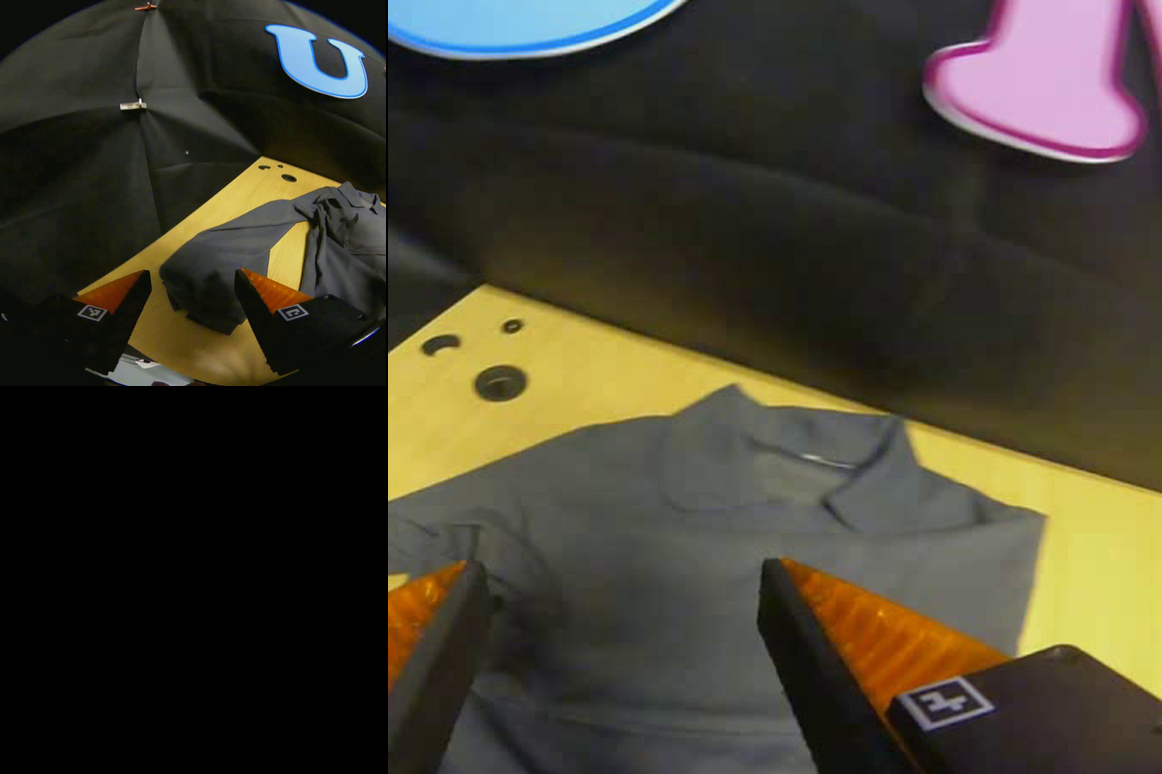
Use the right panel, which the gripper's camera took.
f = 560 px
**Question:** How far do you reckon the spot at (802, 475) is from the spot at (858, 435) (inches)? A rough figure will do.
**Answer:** about 3 in

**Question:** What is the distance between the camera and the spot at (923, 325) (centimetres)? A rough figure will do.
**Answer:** about 40 cm

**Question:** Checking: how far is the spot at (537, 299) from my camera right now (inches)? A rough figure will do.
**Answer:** about 23 in

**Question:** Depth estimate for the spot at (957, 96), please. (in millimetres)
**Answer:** about 235 mm

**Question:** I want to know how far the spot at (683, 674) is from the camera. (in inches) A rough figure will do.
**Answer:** about 12 in

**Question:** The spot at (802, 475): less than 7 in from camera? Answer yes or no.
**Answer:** no

